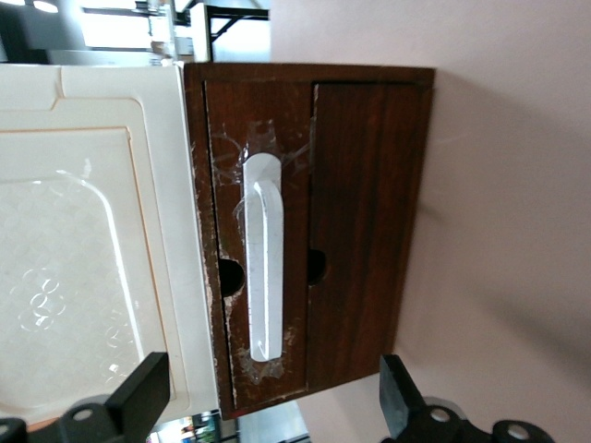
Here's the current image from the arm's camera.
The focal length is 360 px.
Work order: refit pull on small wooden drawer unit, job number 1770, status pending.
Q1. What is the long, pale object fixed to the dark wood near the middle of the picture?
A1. A white handle

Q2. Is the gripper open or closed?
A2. Open

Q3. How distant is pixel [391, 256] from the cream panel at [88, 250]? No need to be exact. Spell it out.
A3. Twenty-eight centimetres.

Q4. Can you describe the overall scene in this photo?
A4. The view appears turned on its side and shows a dark brown wooden unit with a handle attached to one of its drawer-like fronts. A glossy cream panel is on the left and a plain pale pinkish surface is on the right. Two black gripper fingers reach in from the bottom.

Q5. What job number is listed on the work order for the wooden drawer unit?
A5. 1770

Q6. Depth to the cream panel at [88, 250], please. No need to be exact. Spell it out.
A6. Twenty-seven centimetres.

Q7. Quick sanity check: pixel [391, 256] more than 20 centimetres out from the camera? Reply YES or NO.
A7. YES.

